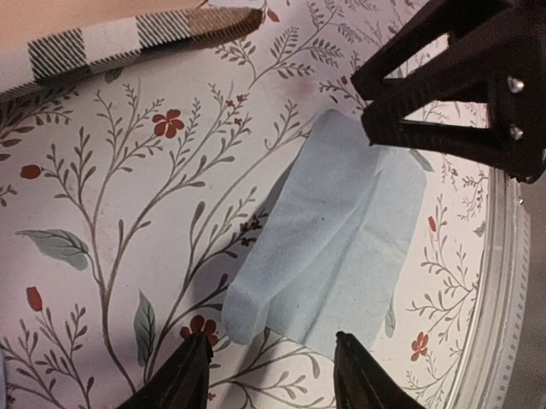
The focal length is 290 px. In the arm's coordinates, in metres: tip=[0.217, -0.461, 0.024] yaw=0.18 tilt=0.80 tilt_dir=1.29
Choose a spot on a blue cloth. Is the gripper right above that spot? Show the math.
Blue cloth: at (319, 273)
Going straight down, the gripper lands at: (252, 337)
Offset right in the image ≈ 0.032 m
Offset up in the image ≈ 0.027 m
Image right, in the arm's axes = (cos(yaw), sin(yaw)) = (cos(0.18), sin(0.18)) = (0.984, 0.179)
Image up, in the arm's axes = (-sin(yaw), cos(yaw)) = (-0.179, 0.984)
Move = offset right × image right + offset up × image up = 0.032 × (0.984, 0.179) + 0.027 × (-0.179, 0.984) = (0.027, 0.032) m
New position = tip + move = (0.217, -0.461) + (0.027, 0.032) = (0.244, -0.429) m
Distance to move = √(0.027² + 0.032²) = 0.042 m
Lined up (within 0.02 m)? 0.042 ≥ 0.02, so no
